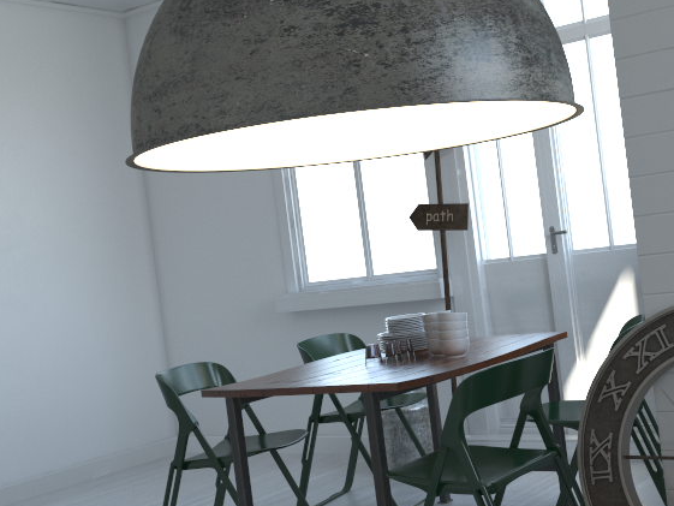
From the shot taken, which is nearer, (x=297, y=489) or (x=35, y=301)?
(x=297, y=489)

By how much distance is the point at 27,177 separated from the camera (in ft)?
26.8

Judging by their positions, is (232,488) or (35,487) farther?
(35,487)

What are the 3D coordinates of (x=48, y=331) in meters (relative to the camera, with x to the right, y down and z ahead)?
(-2.14, 0.58, 8.17)

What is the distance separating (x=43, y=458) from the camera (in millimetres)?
8029

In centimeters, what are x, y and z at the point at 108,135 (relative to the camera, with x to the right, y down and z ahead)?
(-183, -95, 880)

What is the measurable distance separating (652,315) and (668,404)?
1.15ft

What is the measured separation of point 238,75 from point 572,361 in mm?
5811

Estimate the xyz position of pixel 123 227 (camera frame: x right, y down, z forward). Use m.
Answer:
(-1.72, -0.20, 8.82)

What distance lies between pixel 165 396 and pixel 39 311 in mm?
3303

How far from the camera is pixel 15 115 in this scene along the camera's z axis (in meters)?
8.14

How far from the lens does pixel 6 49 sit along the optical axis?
321 inches

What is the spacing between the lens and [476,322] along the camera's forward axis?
7126 millimetres

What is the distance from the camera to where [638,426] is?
15.1 ft

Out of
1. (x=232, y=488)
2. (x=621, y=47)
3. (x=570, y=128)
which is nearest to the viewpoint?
(x=621, y=47)

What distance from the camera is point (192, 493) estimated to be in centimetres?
721

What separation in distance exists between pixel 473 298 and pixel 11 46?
3.95 metres

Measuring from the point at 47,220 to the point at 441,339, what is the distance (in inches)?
172

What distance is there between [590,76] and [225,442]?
10.3 feet

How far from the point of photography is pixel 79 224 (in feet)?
27.9

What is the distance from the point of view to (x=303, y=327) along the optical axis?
8.08m

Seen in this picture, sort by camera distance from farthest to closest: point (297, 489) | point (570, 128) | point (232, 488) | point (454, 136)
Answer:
point (570, 128) → point (297, 489) → point (232, 488) → point (454, 136)

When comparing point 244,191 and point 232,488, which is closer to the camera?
point 232,488
